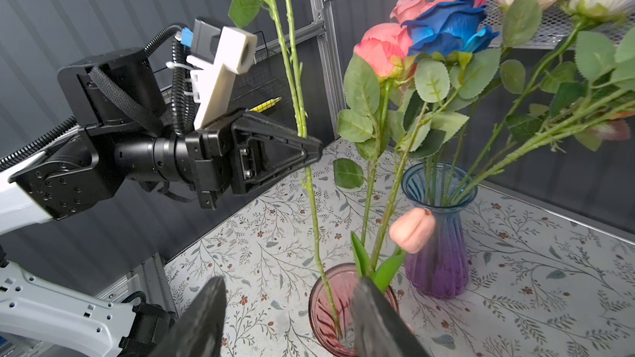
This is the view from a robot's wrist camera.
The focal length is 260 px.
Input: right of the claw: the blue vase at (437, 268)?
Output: yes
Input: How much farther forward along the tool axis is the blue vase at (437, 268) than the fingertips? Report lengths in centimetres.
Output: 23.2 centimetres along the approach axis.
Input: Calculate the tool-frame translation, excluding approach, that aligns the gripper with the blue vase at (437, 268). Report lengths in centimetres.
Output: Go 24.6 centimetres right and 28.1 centimetres down.
